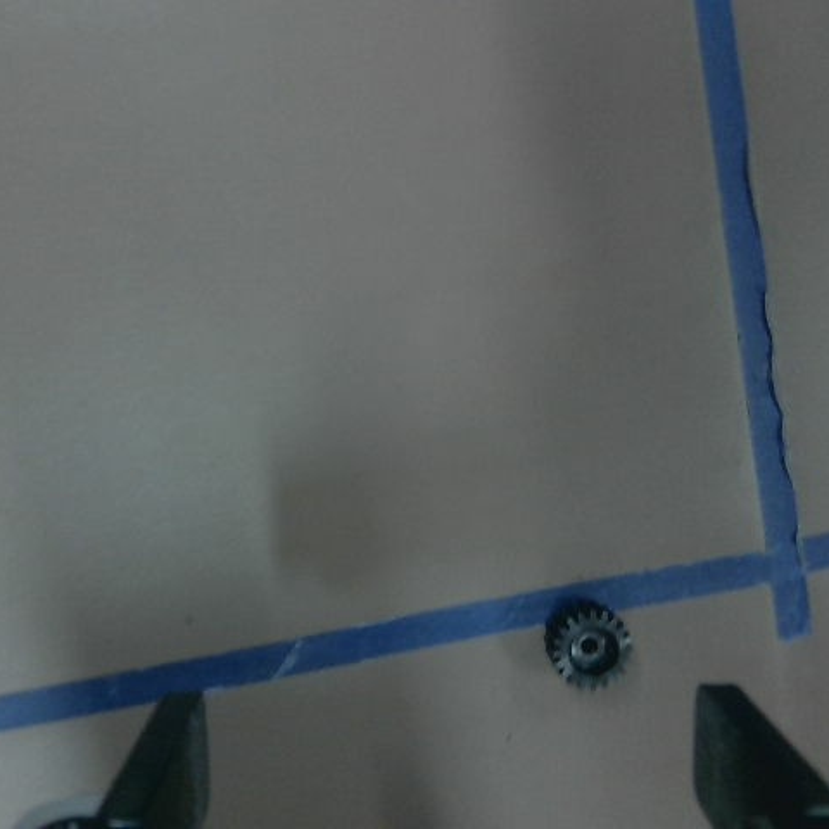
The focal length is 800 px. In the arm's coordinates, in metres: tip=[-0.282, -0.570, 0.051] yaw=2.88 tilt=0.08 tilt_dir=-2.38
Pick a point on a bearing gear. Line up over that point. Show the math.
Bearing gear: pixel (588, 639)
Spot straight below the gripper: (420, 619)
Error right in the picture ≈ 0.045 m
Error up in the picture ≈ -0.007 m
Picture right, in the arm's axes = (cos(yaw), sin(yaw)) = (cos(2.88), sin(2.88)) = (-0.966, 0.259)
Picture up, in the arm's axes = (-sin(yaw), cos(yaw)) = (-0.259, -0.966)
Move = error right · picture right + error up · picture up = 0.045 · (-0.966, 0.259) + (-0.007) · (-0.259, -0.966) = (-0.042, 0.018) m
Target = tip + move = (-0.282, -0.570) + (-0.042, 0.018) = (-0.324, -0.552) m
Length of the move = √((-0.042)² + 0.018²) = 0.046 m
Already lined up (within 0.02 m)? 0.046 ≥ 0.02, so no
